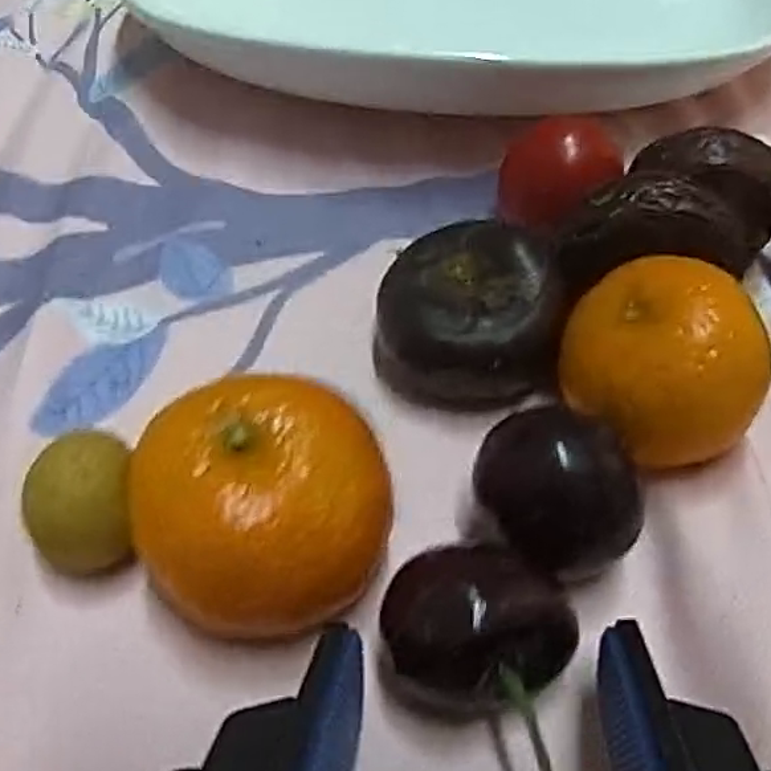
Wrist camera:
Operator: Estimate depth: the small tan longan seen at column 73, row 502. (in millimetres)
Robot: ~129 mm
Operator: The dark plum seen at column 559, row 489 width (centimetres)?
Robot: ~2.6 cm
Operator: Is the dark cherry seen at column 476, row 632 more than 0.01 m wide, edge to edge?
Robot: Yes
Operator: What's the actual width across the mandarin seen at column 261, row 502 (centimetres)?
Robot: ~4.3 cm
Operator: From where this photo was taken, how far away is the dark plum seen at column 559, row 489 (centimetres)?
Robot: ~13.0 cm
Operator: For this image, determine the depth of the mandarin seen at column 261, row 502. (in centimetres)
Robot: ~11.8 cm
